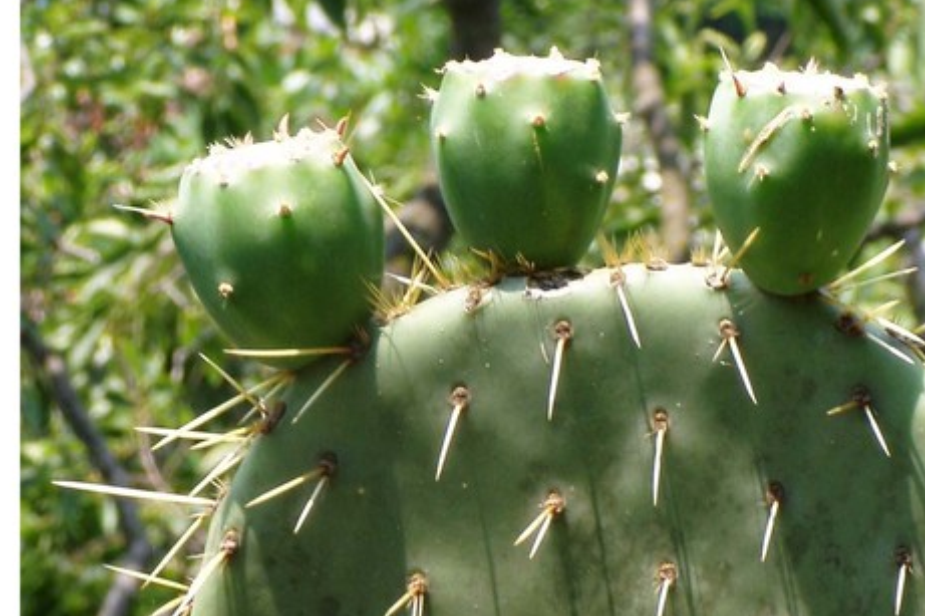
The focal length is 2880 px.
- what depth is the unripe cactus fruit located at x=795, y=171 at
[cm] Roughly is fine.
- 72 centimetres.
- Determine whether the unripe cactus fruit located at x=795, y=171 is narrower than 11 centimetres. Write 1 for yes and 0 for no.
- 1
